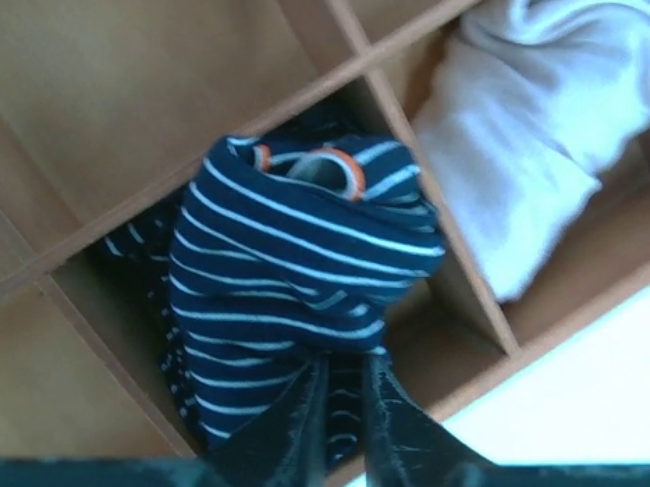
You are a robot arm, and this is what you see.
Q: Tell me the sideways distance I'd have to cover to line up with the cloth at (549, 80). (Unit: millimeters) Positive means right.
A: 60
Q: I want to know how far the cloth at (549, 80) is from the camera. (Unit: millimeters)
A: 155
